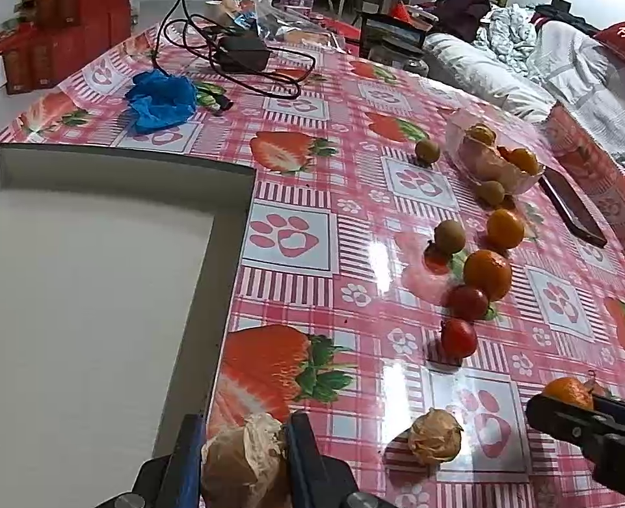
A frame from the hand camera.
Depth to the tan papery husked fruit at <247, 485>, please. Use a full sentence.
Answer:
The depth of the tan papery husked fruit at <247, 485> is 8.5 centimeters.
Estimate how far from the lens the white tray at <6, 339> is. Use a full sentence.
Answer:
Looking through the camera, the white tray at <6, 339> is about 16.3 centimeters away.
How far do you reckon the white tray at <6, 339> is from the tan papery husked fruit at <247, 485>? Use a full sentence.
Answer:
The white tray at <6, 339> and the tan papery husked fruit at <247, 485> are 16.7 centimeters apart.
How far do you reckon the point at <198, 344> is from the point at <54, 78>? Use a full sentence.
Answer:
The 3D distance between the point at <198, 344> and the point at <54, 78> comes to 221.6 centimeters.
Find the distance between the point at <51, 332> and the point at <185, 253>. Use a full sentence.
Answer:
The 3D distance between the point at <51, 332> and the point at <185, 253> comes to 9.5 centimeters.
